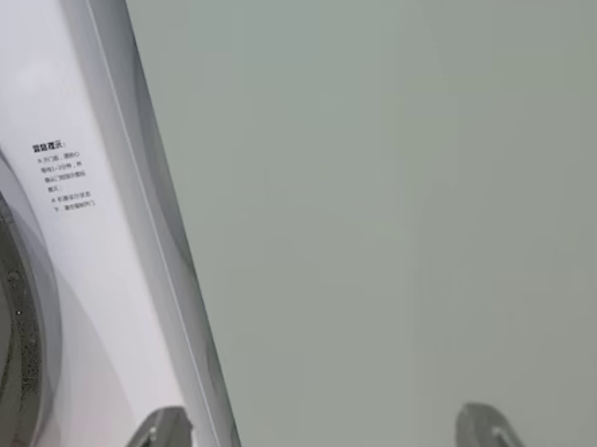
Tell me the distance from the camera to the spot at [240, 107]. I'd estimate 49.0 centimetres.
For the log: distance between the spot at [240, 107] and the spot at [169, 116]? It comes to 5.0 centimetres.
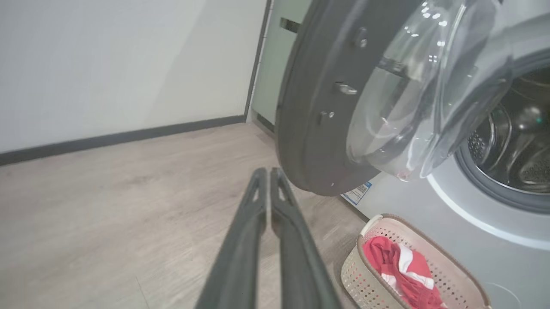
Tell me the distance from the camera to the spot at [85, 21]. I'd estimate 53.4 centimetres.
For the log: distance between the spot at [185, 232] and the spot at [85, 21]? It comes to 63.5 centimetres.
